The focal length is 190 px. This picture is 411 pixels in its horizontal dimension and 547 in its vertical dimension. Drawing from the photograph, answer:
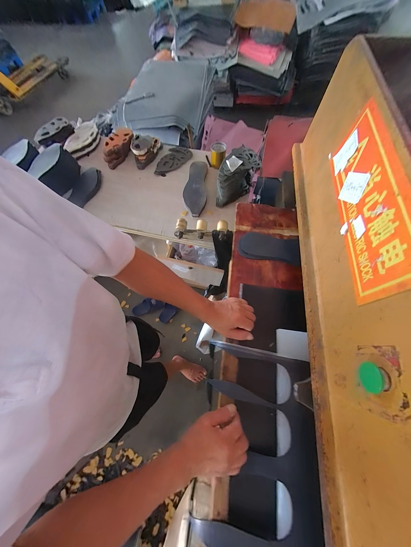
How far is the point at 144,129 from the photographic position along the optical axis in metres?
1.512

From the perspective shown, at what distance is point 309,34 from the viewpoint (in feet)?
4.961

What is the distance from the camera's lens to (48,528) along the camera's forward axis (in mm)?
250

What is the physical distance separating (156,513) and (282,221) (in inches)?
62.67

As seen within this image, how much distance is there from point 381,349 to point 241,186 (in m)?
0.787

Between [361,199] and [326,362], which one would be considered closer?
[361,199]

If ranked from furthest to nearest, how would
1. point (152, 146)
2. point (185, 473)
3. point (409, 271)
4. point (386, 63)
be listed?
point (152, 146) > point (386, 63) > point (185, 473) > point (409, 271)

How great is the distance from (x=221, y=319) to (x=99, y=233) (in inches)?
12.06

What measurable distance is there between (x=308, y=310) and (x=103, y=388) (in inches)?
17.52

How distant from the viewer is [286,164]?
144.3 cm

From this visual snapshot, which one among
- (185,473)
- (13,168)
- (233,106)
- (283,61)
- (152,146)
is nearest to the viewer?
(13,168)

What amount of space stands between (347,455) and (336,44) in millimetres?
2673

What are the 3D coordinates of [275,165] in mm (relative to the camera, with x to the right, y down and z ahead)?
(561, -869, 1521)

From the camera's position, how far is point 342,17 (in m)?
1.422

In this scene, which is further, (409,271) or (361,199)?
(361,199)

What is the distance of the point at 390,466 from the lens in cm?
24.2

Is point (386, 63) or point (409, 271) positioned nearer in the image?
point (409, 271)

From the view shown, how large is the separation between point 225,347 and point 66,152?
1.140 meters

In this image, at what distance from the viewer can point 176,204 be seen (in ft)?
2.849

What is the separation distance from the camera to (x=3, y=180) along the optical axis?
0.640ft

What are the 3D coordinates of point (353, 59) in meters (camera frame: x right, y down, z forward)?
(0.318, -0.459, 0.408)

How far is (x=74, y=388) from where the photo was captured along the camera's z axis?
0.264 m

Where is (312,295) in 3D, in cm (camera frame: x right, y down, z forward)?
(25.2, 5.3, 44.6)
